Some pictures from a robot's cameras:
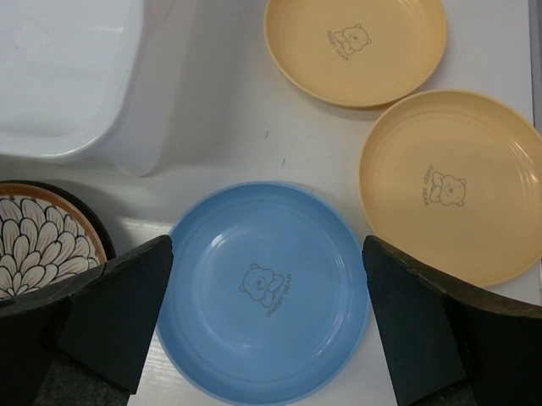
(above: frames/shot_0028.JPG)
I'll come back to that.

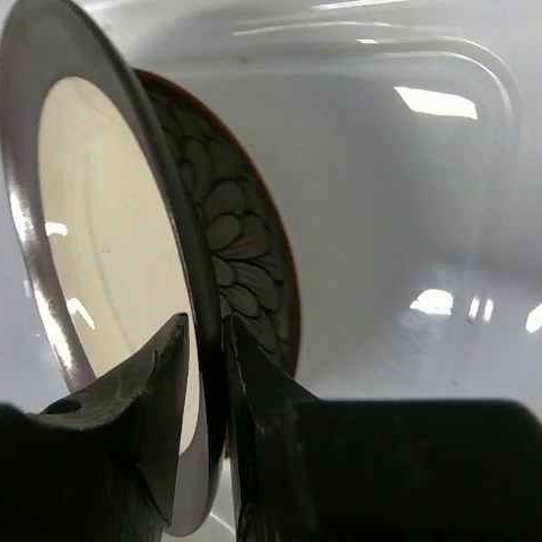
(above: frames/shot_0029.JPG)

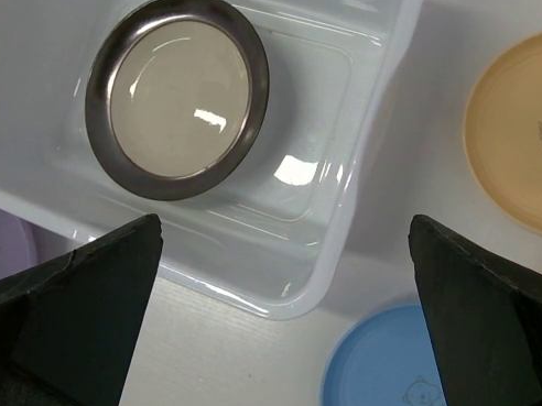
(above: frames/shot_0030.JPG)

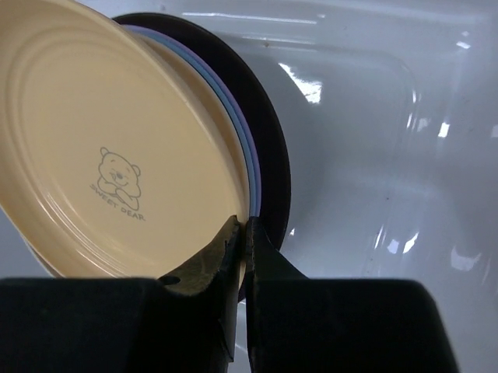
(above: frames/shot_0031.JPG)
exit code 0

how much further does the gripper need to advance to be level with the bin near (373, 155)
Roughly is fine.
~7 centimeters

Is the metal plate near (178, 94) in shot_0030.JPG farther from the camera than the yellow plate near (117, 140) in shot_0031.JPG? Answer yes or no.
Yes

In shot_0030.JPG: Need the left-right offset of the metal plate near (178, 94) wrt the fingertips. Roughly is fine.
Left: 13 centimeters

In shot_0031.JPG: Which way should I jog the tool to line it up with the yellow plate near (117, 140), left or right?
Left

